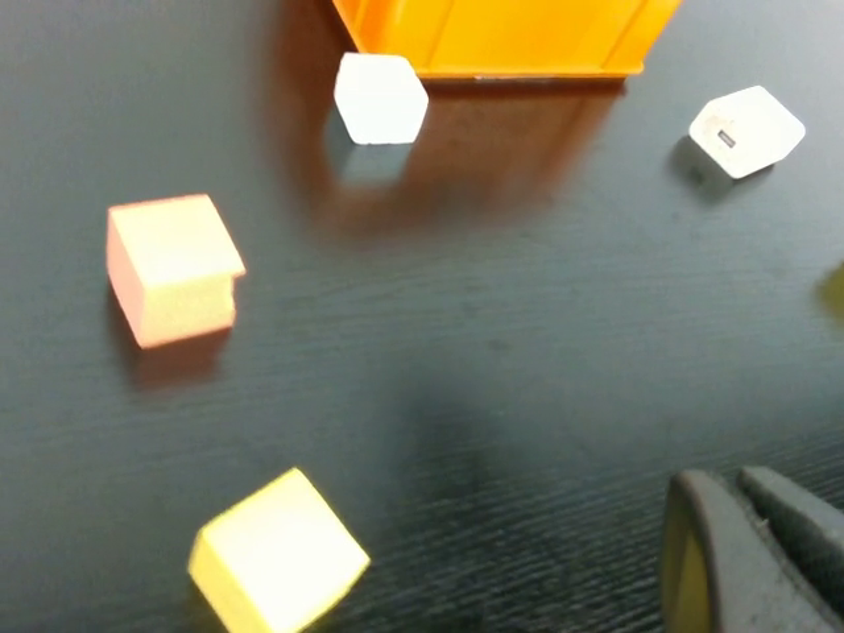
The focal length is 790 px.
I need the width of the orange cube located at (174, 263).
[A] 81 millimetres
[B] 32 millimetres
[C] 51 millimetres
C
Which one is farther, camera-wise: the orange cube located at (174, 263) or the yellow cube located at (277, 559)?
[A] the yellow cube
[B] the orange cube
B
